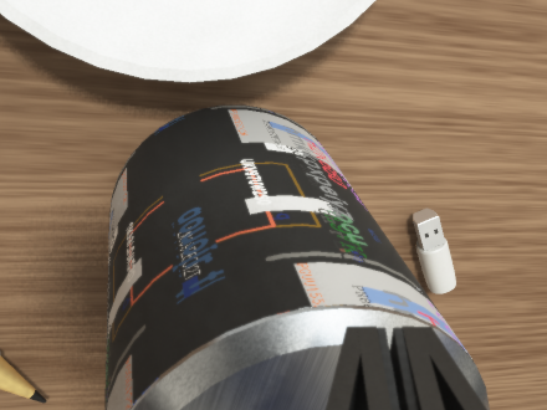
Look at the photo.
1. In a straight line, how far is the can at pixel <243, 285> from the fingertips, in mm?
Roughly 30 mm.
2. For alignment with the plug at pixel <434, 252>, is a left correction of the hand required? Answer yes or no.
no
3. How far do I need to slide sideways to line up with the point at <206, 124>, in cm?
From here, 4 cm to the left.
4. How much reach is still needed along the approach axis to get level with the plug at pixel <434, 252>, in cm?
Roughly 11 cm ahead of the tips.
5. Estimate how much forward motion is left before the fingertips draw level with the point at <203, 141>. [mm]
About 84 mm.
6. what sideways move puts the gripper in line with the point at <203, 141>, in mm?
36 mm to the left, approximately.
